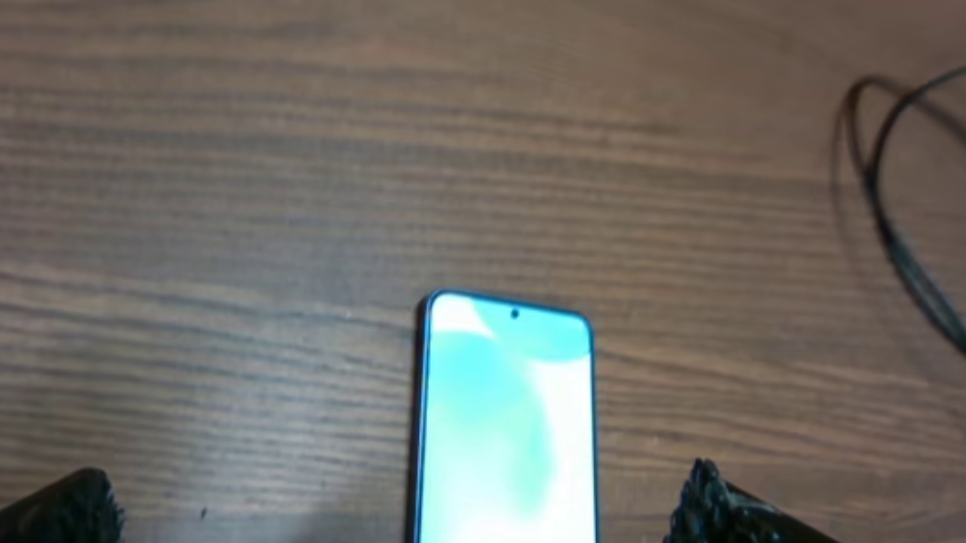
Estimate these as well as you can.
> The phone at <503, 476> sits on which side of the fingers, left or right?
right
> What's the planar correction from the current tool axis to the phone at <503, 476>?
right 3.6 centimetres, down 8.1 centimetres
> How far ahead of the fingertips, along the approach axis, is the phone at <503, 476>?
9.3 centimetres
